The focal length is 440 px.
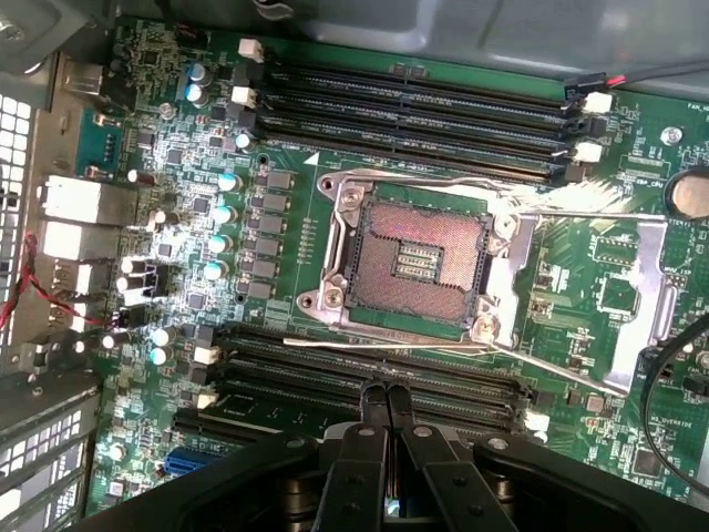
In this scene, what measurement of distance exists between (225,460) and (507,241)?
0.483ft

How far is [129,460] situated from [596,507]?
0.216 meters

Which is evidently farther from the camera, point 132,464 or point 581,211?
point 132,464

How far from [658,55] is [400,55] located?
10.0 centimetres

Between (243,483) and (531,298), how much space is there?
15.4 centimetres

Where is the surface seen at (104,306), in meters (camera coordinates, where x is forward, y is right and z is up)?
(0.212, -0.122, -0.017)

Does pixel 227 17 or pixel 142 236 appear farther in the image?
pixel 142 236

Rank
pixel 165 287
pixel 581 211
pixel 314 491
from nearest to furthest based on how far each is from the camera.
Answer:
1. pixel 314 491
2. pixel 581 211
3. pixel 165 287

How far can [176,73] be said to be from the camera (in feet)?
0.675

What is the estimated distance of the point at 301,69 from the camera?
0.197 meters

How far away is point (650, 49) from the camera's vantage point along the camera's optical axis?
0.157 m

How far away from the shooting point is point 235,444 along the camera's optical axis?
21.3 centimetres

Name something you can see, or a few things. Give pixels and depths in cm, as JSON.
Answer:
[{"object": "motherboard", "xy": [199, 222], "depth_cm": 20.8}]

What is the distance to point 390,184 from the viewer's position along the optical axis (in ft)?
0.654

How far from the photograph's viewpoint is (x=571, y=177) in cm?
17.6

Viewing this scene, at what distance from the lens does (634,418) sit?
0.645 ft

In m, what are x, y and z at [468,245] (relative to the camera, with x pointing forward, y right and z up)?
(0.196, 0.051, 0.011)

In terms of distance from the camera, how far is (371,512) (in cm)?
7.2
